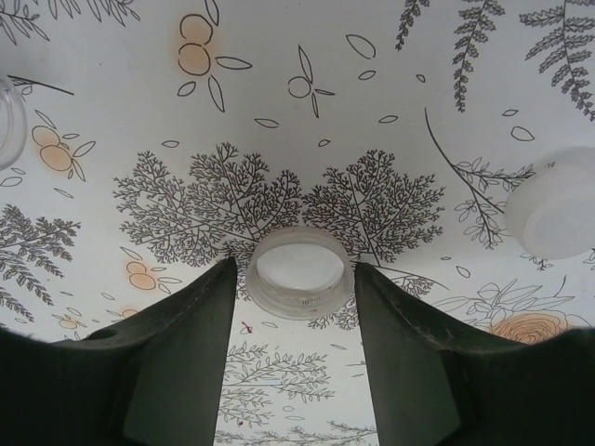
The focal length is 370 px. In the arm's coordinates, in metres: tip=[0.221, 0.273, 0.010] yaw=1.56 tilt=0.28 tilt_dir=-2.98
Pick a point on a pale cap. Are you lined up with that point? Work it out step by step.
Pale cap: at (299, 272)
Where the gripper would land: (295, 268)
Gap right in the picture ≈ 0.002 m
Gap up in the picture ≈ -0.001 m
Picture right, in the arm's axes = (cos(yaw), sin(yaw)) = (cos(1.56), sin(1.56)) = (0.011, 1.000)
Picture up, in the arm's axes = (-sin(yaw), cos(yaw)) = (-1.000, 0.011)
Move = gap right · picture right + gap up · picture up = 0.002 · (0.011, 1.000) + (-0.001) · (-1.000, 0.011) = (0.001, 0.002) m
Goal = tip + move = (0.221, 0.273) + (0.001, 0.002) = (0.222, 0.275) m
Length of the move = √(0.001² + 0.002²) = 0.002 m
Lined up (within 0.02 m)? 0.002 < 0.02, so yes
